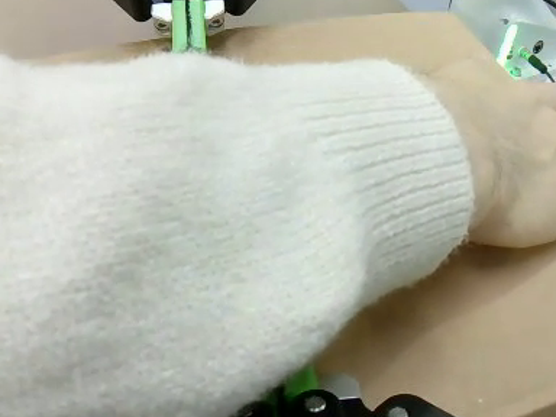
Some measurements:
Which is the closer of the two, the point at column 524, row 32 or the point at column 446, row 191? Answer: The point at column 446, row 191.
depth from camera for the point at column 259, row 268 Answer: Roughly 96mm.
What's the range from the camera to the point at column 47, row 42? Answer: Roughly 491mm.
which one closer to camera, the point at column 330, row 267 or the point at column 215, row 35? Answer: The point at column 330, row 267.
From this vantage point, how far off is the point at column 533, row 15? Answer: Roughly 631mm.
